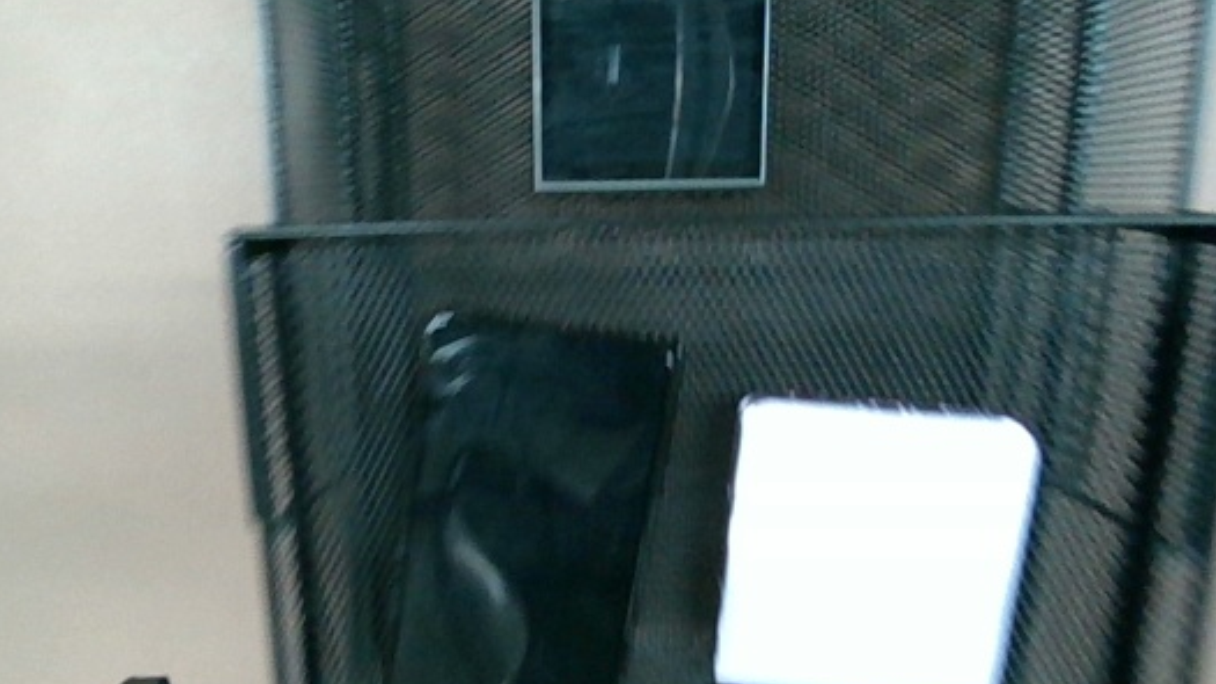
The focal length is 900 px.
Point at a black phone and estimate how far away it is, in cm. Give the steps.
Location: (649, 3)
Endpoints: (533, 51), (767, 51)
Apparent size = 767 − 533 = 234 px
Real size ≈ 7.2 cm
Depth = focal length × real size ÷ apparent size = 900 × 7.2 ÷ 234 = 27.7 cm
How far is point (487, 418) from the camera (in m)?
0.255
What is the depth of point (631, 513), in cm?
25.3
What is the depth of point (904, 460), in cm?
23.2
